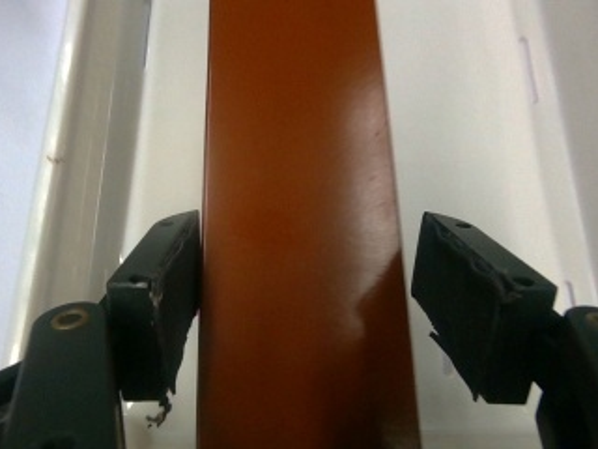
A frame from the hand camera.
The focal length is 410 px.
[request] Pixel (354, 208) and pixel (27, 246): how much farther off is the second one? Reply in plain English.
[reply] Measured from the camera, pixel (27, 246) sits behind pixel (354, 208) by 50 mm.
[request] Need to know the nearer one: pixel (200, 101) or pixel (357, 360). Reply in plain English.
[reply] In this photo, of pixel (200, 101) and pixel (357, 360), the one closer to the camera is pixel (357, 360).
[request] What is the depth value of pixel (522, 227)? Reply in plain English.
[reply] From where the picture was taken, pixel (522, 227) is about 174 mm away.
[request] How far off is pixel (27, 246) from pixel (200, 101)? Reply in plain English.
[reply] Going straight from pixel (200, 101) to pixel (27, 246) covers 84 mm.
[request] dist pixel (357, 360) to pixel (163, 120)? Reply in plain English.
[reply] From pixel (357, 360) to pixel (163, 120) it is 120 mm.
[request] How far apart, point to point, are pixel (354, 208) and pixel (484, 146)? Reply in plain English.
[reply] The estimated distance from pixel (484, 146) to pixel (354, 208) is 121 mm.
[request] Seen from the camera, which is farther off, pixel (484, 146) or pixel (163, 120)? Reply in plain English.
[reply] Ranking pixel (484, 146) and pixel (163, 120) by depth, the farther comes out as pixel (484, 146).
